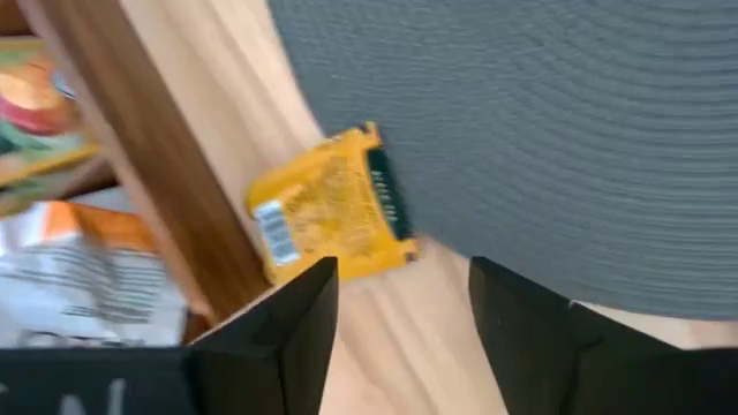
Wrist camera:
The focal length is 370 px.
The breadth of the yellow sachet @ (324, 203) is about 0.06 meters.
